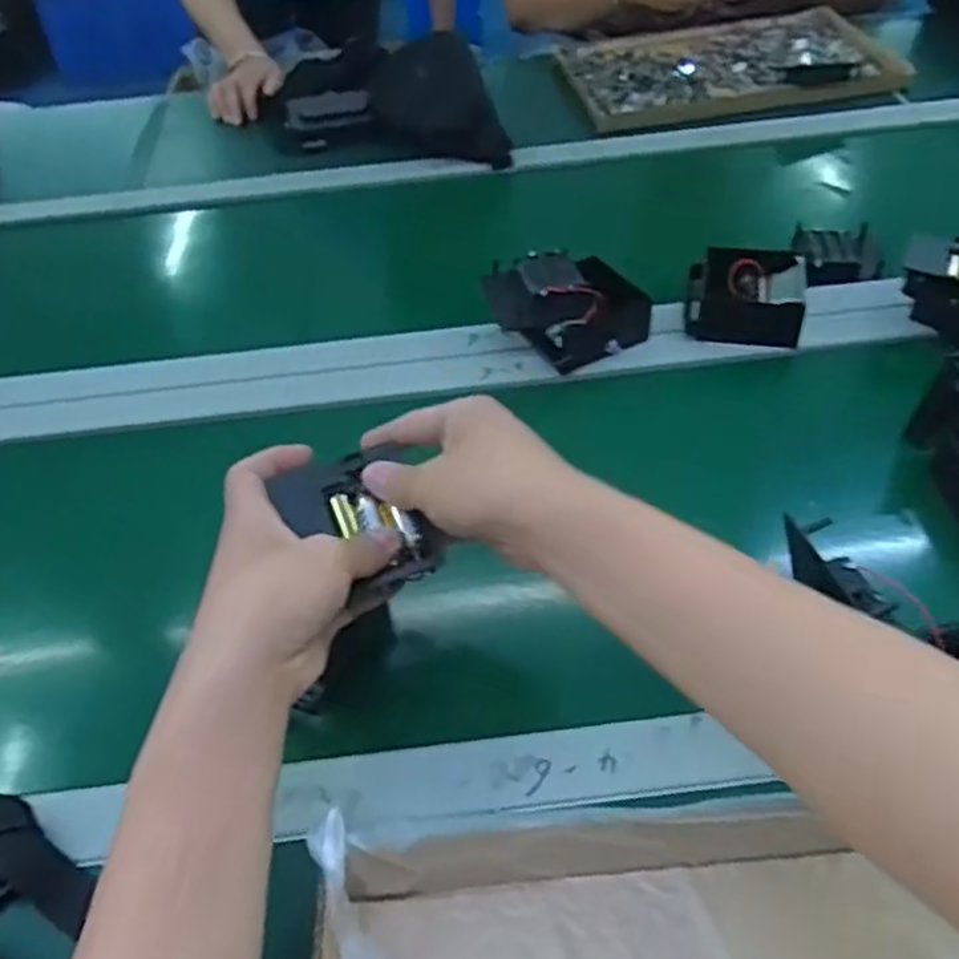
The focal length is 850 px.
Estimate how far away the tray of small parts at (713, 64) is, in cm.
111.6
